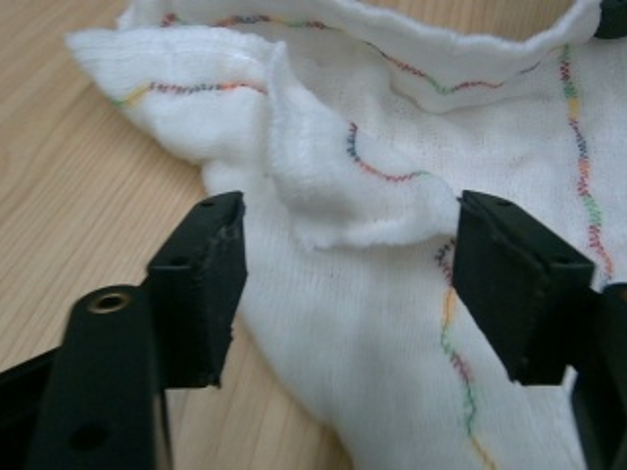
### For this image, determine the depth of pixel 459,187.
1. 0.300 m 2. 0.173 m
2

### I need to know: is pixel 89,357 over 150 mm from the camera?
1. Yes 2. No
2

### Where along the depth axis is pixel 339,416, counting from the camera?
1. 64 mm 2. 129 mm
2

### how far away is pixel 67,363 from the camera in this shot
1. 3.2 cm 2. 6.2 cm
2

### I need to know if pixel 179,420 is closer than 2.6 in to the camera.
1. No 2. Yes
1

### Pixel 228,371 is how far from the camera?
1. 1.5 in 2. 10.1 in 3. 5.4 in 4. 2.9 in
3

